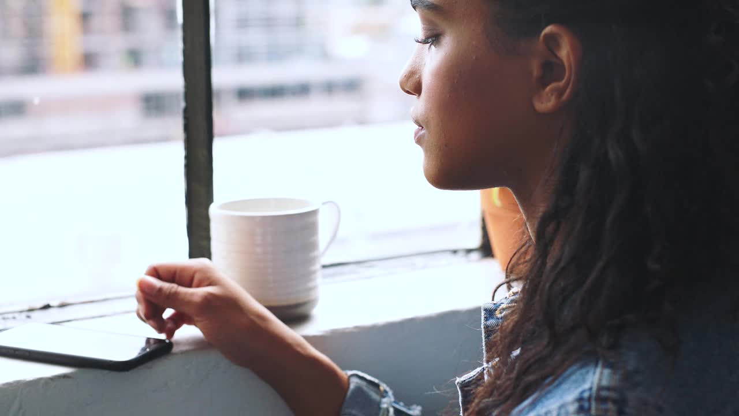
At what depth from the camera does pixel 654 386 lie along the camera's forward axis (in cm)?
50

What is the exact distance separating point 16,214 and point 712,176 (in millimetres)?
853

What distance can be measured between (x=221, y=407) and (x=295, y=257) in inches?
7.8

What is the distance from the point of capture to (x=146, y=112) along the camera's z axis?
1024 mm

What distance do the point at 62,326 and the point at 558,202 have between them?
0.62 metres

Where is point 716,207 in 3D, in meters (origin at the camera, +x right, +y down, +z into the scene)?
(0.28, 0.00, 0.60)

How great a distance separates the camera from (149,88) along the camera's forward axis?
101 cm

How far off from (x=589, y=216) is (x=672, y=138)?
0.29 ft

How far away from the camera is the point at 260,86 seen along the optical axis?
1092mm

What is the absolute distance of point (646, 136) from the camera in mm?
576

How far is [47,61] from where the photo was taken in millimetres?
953

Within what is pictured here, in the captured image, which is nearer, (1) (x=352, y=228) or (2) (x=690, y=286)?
(2) (x=690, y=286)

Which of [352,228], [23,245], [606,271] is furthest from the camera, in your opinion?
[352,228]

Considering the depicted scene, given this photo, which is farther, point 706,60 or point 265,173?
point 265,173

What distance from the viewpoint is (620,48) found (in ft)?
1.93

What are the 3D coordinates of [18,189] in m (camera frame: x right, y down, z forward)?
(-0.47, -0.02, 1.00)

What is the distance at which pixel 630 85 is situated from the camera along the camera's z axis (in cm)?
58

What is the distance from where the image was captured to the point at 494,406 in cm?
65

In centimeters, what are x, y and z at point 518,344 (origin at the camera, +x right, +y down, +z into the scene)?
(14, 13, 72)

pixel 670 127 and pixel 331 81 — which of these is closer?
pixel 670 127

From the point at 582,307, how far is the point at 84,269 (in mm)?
736

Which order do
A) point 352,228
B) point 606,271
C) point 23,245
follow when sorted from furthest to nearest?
1. point 352,228
2. point 23,245
3. point 606,271

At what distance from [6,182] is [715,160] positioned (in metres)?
0.85
